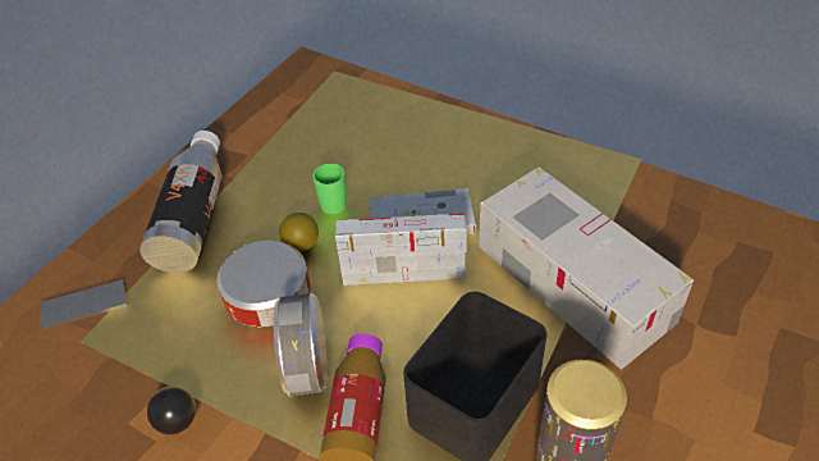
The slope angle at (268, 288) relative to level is 0 deg.
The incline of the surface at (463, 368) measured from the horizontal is 0 deg.
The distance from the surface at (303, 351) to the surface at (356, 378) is 5.0 cm.
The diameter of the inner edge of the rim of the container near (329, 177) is 2.9 cm.
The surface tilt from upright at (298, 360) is 38 deg.
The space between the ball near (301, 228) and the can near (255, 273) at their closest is 0.6 cm.
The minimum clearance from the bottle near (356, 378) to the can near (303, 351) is 0.5 cm.
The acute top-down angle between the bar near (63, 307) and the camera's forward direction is 74 deg.
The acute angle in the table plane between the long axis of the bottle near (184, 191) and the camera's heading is 5 deg.
